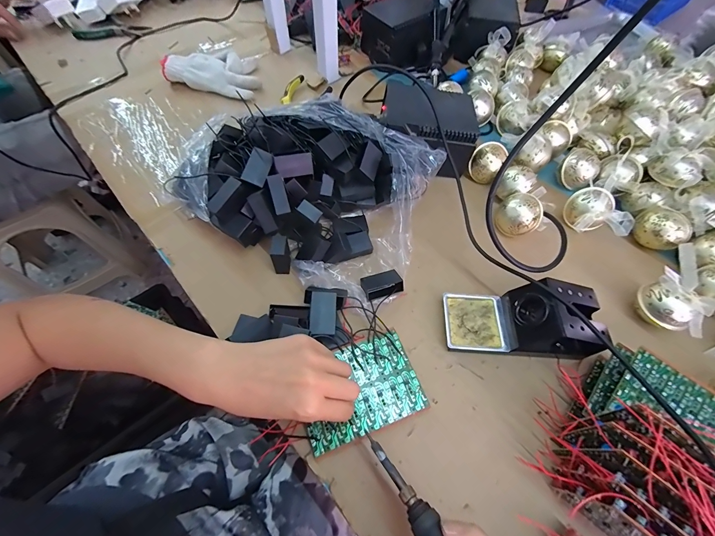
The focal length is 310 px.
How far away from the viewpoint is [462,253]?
20.23 inches

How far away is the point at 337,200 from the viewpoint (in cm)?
43.1

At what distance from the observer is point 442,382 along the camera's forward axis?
0.351 m

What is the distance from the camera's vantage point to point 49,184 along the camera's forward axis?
754 millimetres

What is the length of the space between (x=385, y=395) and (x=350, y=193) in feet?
0.860

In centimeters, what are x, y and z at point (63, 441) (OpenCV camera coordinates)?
(-65.4, 38.6, 68.5)

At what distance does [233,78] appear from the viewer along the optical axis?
0.587m

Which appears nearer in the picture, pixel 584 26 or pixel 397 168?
pixel 397 168

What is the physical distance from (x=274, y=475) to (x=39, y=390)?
0.569 m

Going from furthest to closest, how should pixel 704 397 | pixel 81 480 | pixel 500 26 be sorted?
pixel 500 26 → pixel 81 480 → pixel 704 397

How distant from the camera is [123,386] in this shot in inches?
28.60

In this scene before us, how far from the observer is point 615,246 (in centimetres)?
42.7

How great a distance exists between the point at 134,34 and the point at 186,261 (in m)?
0.636

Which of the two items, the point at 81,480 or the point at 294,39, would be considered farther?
the point at 294,39

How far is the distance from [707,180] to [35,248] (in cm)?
184.5

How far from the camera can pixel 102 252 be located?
1021mm

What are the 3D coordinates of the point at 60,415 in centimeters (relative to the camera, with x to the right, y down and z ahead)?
(-64.5, 31.9, 66.8)

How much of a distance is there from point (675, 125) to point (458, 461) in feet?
1.870

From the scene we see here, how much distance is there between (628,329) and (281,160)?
19.22 inches

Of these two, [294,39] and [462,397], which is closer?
[462,397]

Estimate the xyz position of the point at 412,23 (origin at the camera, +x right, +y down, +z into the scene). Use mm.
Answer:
(107, -474, 599)

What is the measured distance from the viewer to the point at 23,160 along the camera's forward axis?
69.5cm

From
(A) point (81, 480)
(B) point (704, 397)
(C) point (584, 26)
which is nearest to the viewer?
(B) point (704, 397)
